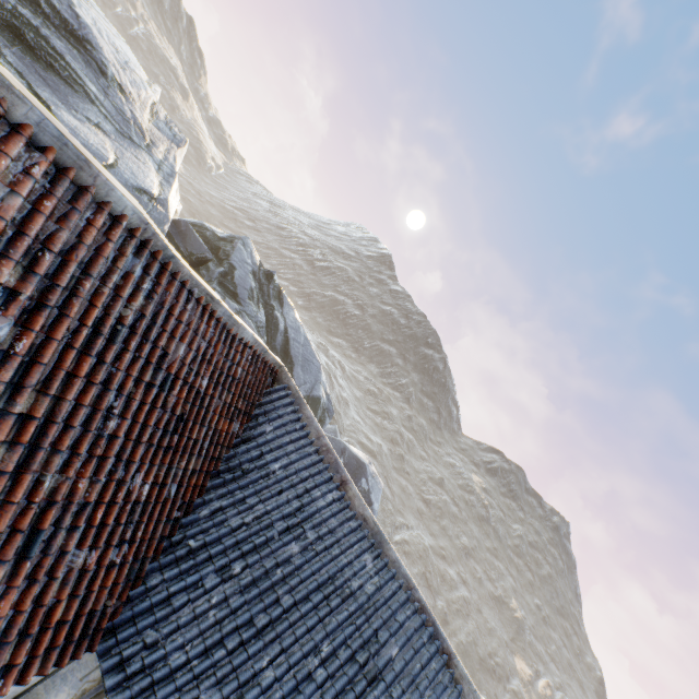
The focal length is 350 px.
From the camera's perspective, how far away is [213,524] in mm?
5199

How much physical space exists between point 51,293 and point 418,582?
4797cm

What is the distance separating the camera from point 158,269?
13.2 ft

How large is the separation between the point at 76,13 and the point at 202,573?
824 inches

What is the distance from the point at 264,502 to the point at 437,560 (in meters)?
53.5

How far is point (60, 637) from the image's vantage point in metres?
3.43

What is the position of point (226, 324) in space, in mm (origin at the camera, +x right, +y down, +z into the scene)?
(-1921, -384, 5465)

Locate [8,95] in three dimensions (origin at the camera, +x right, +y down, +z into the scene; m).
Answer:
(-2.39, -1.78, 2.45)

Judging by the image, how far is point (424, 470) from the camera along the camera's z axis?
70188mm

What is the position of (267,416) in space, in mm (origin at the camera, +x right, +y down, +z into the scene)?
(-1596, 1300, 6766)

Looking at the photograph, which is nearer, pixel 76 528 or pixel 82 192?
pixel 82 192

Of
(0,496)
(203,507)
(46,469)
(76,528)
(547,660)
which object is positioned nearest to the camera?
(0,496)

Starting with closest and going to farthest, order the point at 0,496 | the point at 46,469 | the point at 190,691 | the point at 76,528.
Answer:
the point at 0,496
the point at 46,469
the point at 76,528
the point at 190,691

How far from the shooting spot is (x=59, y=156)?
9.32 feet

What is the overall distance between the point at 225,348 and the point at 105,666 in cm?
393

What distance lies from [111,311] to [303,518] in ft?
13.8

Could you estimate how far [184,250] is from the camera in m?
20.3

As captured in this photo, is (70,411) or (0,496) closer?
(0,496)

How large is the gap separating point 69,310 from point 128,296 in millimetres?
665

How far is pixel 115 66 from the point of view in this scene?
15.4 metres

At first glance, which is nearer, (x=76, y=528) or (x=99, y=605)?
(x=76, y=528)

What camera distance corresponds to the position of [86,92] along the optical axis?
13.9 meters

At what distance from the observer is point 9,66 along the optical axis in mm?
11398
